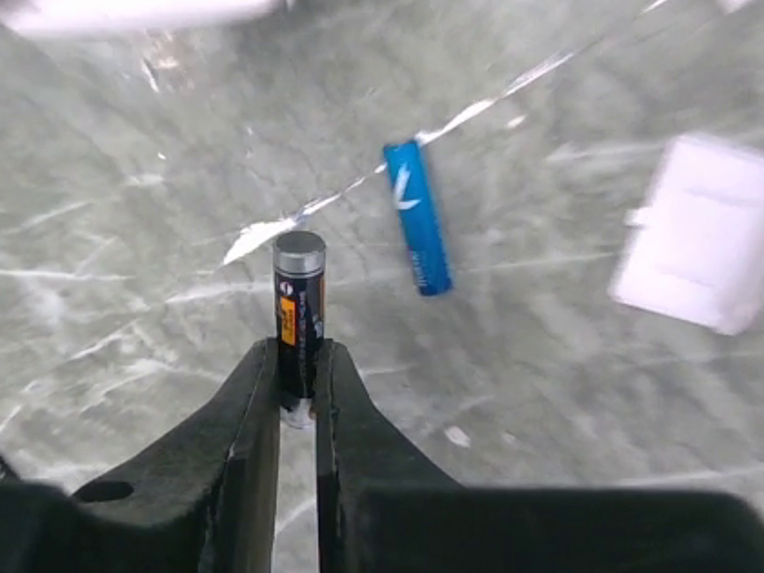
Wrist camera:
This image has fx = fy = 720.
[request] Compare the battery cover at <721, 219> and the dark battery at <301, 251>. Which is longer in real life?
[reply] the battery cover
[request] Look at the battery cover at <721, 219>: is the blue battery at <406, 160> to its left or its right in the photo?
[reply] left
[request] Which way must the battery cover at <721, 219> move to reach the dark battery at <301, 251>, left or right?
[reply] left
[request] From the camera's viewpoint, does the battery cover at <721, 219> sit closer or farther than the dark battery at <301, 251>?
[reply] farther
